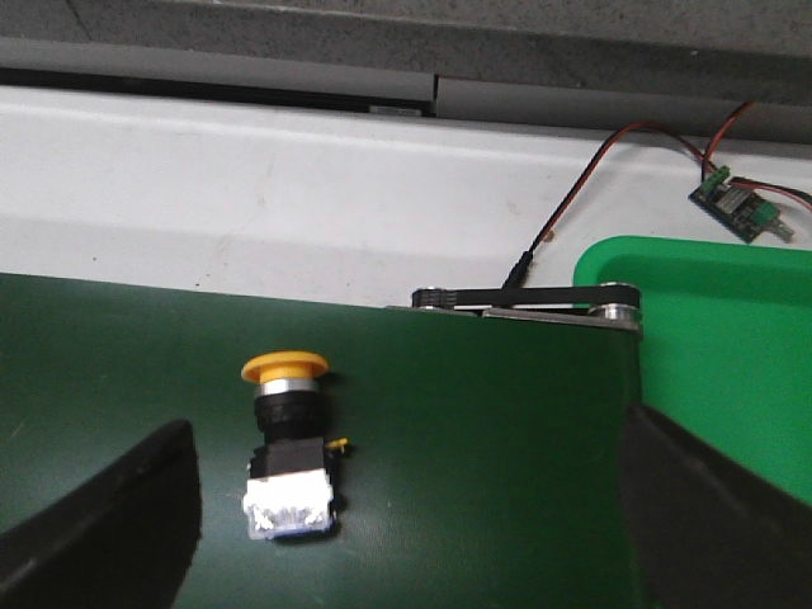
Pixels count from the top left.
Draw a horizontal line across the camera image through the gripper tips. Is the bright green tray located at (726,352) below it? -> no
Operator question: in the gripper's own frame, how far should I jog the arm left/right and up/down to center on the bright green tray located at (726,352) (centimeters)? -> 18.7 right / 9.0 down
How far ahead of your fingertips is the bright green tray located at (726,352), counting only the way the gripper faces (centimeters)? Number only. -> 22.8
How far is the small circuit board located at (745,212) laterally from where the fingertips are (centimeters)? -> 21.6 right
